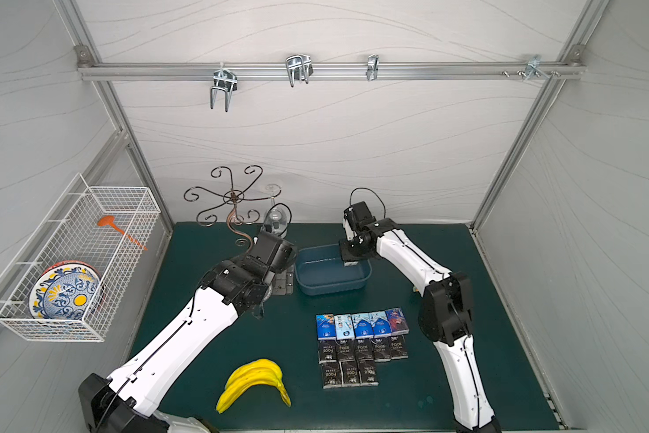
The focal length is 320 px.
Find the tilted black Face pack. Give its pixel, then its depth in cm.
(350, 370), 86.3 cm
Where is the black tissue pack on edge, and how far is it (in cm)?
(331, 372), 85.6 cm
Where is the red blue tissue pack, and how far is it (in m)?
(396, 316), 0.959 m
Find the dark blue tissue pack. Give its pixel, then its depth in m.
(325, 323), 0.944 m
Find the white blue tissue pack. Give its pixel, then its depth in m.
(345, 329), 0.932 m
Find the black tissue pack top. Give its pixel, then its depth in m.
(398, 348), 0.905 m
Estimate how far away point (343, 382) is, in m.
0.844
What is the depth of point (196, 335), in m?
0.453
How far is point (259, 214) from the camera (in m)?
0.806
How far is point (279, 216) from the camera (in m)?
0.942
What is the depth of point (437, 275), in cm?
63.4
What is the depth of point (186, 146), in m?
1.006
